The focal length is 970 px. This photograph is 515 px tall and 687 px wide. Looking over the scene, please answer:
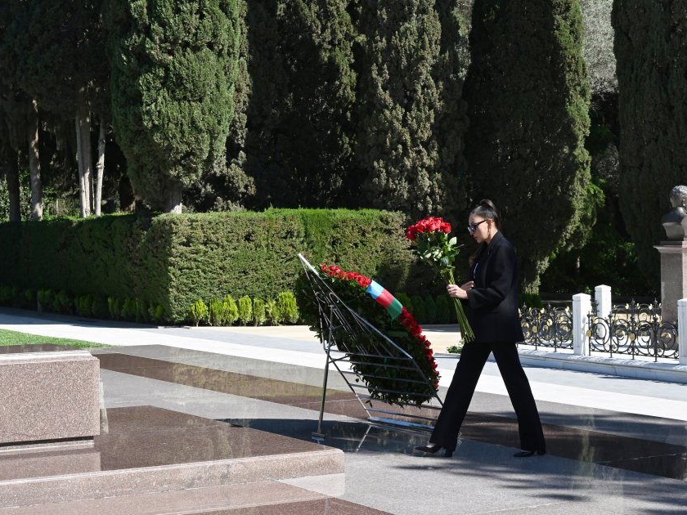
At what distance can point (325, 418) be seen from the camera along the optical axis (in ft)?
29.2

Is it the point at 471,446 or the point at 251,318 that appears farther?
the point at 251,318

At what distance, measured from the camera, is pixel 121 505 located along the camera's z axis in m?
5.86

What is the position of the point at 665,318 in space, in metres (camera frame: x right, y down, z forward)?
(4.76, 0.90, 14.25)

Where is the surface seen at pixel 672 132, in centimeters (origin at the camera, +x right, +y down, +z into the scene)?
(675, -256, 1978)

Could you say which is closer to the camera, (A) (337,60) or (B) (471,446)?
(B) (471,446)

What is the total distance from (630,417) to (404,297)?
546 inches

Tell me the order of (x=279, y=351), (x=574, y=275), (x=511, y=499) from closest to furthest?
(x=511, y=499) < (x=279, y=351) < (x=574, y=275)

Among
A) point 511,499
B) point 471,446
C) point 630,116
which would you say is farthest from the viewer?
point 630,116

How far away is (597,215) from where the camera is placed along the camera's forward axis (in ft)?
97.0

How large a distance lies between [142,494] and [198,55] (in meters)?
16.6

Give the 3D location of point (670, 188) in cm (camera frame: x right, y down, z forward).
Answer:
(669, -142, 1975)

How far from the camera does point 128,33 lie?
21.3 metres

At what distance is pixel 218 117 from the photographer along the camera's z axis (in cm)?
2183

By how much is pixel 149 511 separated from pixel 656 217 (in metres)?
16.5

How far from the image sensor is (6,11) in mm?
26172

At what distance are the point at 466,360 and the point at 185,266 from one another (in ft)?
48.4

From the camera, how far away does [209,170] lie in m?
22.4

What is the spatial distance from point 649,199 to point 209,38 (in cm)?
1020

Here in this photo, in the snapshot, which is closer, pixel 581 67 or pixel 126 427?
pixel 126 427

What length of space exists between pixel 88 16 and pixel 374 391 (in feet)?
62.4

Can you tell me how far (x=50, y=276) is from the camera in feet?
88.9

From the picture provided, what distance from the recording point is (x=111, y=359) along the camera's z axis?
14.3 metres
